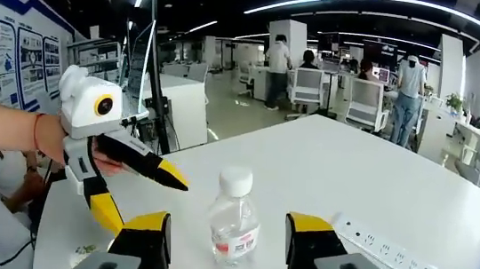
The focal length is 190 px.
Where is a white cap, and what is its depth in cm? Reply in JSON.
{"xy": [236, 178], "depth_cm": 16.8}
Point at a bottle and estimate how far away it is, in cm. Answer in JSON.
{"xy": [233, 216], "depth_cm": 17.5}
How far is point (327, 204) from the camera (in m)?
0.33
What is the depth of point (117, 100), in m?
0.20
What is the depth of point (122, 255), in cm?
5.6
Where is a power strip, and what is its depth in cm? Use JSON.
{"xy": [353, 227], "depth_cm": 26.2}
